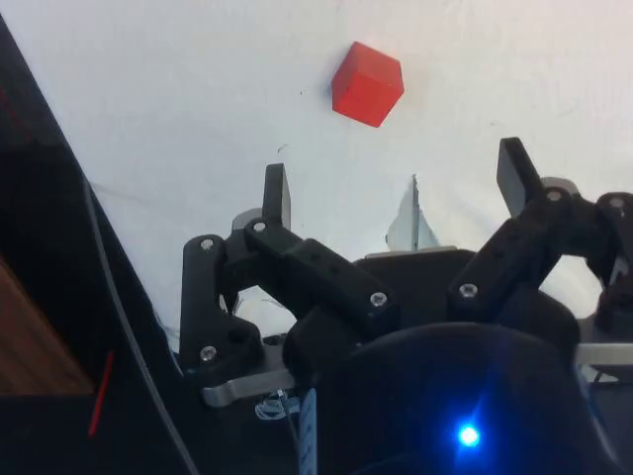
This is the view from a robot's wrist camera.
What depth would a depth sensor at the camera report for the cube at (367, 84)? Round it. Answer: 21 in
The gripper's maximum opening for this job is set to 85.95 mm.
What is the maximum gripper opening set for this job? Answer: The maximum gripper opening is set to 85.95 mm.
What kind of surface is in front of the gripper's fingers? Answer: It is a flat white surface with a few small marks on it.
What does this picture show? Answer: A black two-fingered gripper with a glowing blue light is open over a white surface, with a small red cube lying ahead of it and a dark area to the left.
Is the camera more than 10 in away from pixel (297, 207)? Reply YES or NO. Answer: YES
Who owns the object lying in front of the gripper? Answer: The photo can't show who owns it.
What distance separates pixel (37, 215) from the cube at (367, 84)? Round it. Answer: 49 in
